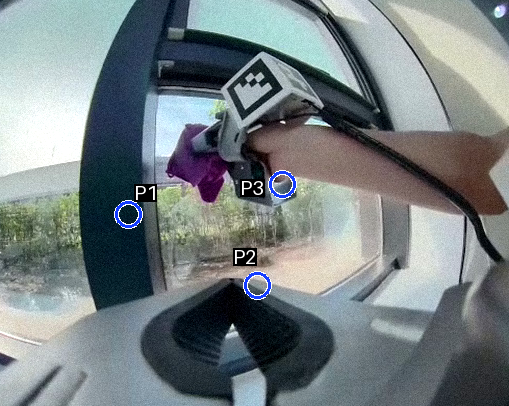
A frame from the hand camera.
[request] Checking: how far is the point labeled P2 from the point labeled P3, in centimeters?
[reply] 13.7 centimeters.
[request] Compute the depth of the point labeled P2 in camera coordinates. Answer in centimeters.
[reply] 9.5 centimeters.
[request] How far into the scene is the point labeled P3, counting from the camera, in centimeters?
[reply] 20.3 centimeters.
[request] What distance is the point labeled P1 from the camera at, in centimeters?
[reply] 13.3 centimeters.
